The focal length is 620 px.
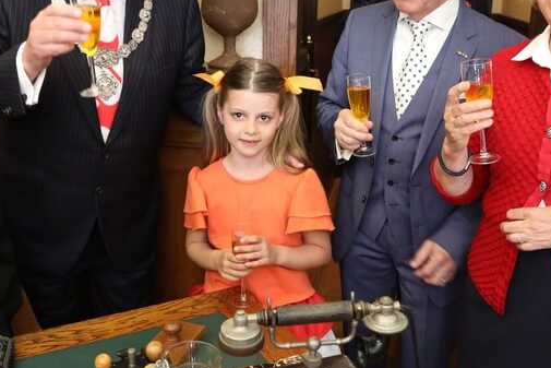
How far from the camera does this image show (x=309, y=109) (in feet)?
16.2

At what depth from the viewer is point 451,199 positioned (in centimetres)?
162

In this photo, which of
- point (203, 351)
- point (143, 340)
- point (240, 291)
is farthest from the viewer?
point (240, 291)

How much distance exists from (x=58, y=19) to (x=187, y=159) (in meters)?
1.21

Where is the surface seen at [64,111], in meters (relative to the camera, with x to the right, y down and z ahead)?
(-0.64, -0.22, 1.84)

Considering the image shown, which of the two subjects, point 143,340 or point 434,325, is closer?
point 143,340

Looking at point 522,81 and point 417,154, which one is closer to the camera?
point 522,81

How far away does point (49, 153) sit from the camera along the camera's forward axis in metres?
1.87

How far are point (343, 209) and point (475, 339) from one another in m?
0.55

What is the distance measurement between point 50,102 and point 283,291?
35.6 inches

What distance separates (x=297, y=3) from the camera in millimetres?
2727

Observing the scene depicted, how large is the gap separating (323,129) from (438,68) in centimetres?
39

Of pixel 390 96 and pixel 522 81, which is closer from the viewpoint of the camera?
pixel 522 81

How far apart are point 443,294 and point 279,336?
600 mm

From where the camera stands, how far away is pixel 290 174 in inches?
77.1

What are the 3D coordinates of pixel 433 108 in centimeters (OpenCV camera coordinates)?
(43, -21, 175)

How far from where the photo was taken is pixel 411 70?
1.84 meters

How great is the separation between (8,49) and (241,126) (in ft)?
2.44

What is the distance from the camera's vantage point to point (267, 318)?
971 millimetres

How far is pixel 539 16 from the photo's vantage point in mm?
3261

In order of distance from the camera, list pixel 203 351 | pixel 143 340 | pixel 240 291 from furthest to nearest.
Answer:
pixel 240 291 → pixel 143 340 → pixel 203 351

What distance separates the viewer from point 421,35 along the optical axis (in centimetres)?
184

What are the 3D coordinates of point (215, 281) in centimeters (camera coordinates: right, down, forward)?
(-19, 30, 191)
